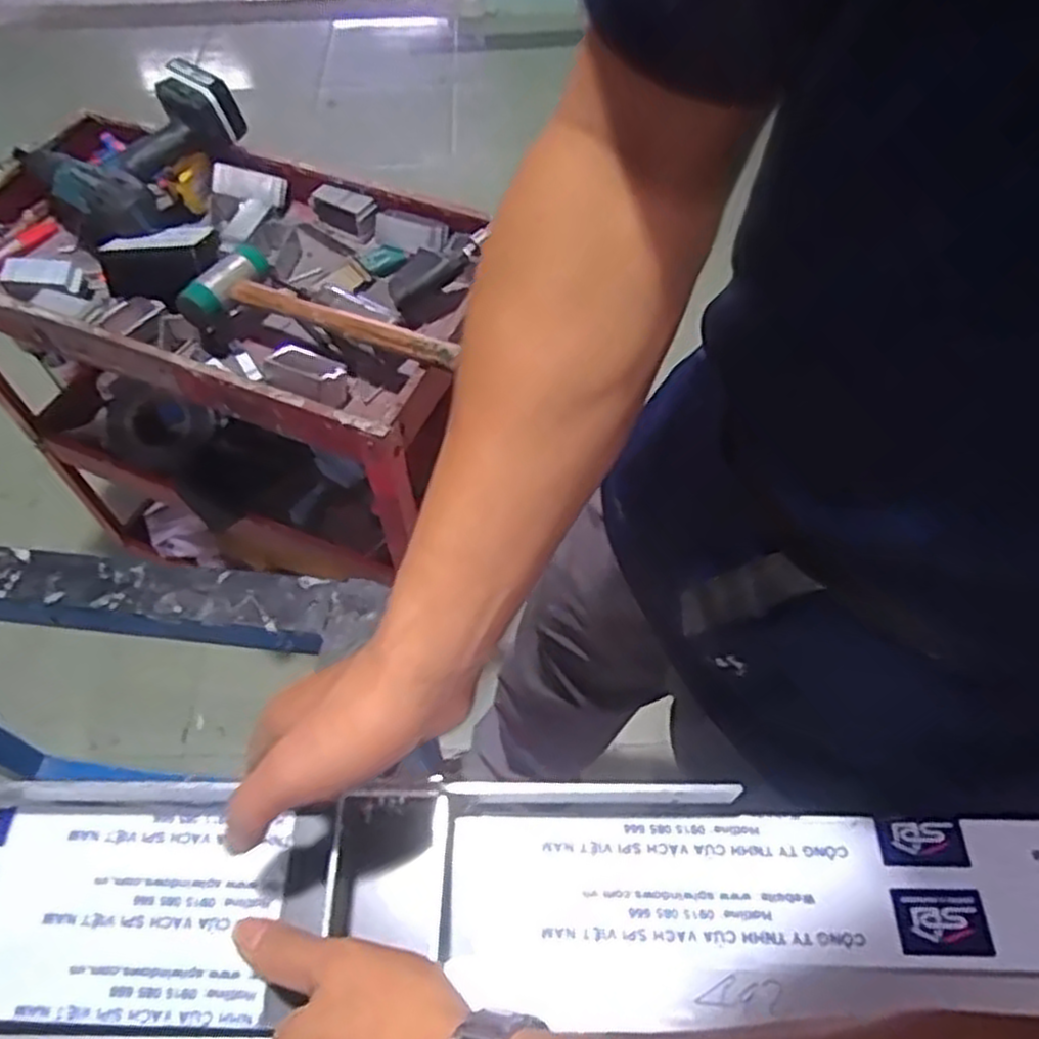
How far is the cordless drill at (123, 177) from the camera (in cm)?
96.8
